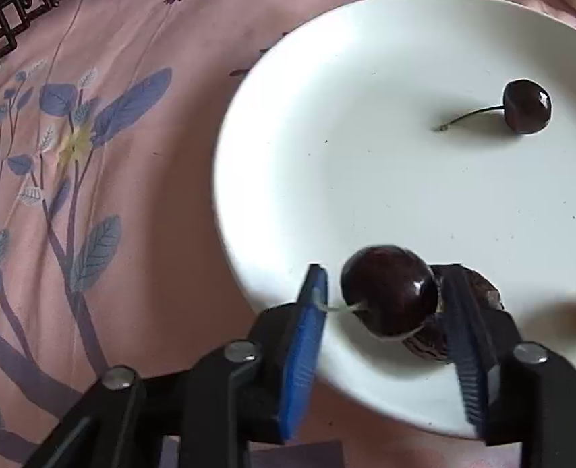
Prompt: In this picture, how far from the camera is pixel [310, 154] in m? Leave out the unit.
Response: 0.205

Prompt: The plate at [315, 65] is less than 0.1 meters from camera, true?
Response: no

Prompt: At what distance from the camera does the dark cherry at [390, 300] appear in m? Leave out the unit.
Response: 0.113

